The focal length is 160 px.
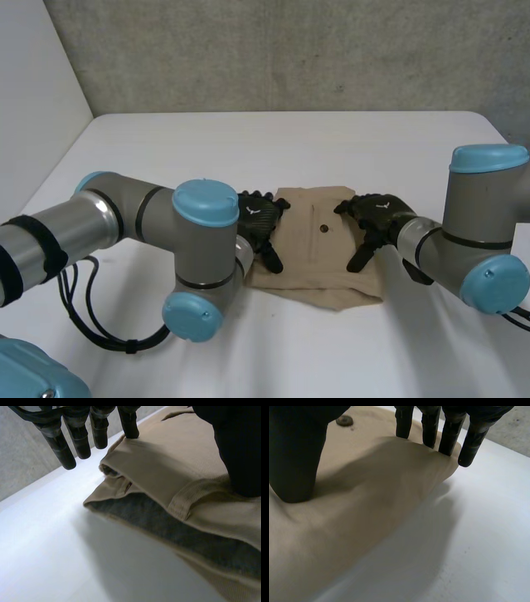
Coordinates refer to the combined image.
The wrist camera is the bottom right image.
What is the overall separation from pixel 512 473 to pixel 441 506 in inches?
9.76

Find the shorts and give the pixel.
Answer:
(359, 512)

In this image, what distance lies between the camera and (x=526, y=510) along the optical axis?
33.2cm

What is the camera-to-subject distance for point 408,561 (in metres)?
0.233

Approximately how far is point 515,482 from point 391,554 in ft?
1.146

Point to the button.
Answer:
[344,421]

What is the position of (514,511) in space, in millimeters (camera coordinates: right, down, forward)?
(237, 18, 325)

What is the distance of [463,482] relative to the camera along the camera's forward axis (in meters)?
0.353

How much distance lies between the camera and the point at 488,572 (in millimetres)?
240

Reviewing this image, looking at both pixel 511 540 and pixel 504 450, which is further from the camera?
pixel 504 450

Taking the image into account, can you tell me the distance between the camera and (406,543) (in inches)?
9.80

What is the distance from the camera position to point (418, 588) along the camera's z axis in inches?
8.32

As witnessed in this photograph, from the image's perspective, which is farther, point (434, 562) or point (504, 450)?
point (504, 450)

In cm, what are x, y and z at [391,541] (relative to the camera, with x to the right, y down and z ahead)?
(-1.1, 5.9, 24.7)

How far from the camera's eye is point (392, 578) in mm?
216

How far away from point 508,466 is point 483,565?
312mm

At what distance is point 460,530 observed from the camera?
11.03 inches

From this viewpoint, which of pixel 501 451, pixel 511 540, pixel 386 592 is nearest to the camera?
pixel 386 592

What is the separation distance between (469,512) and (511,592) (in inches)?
5.39
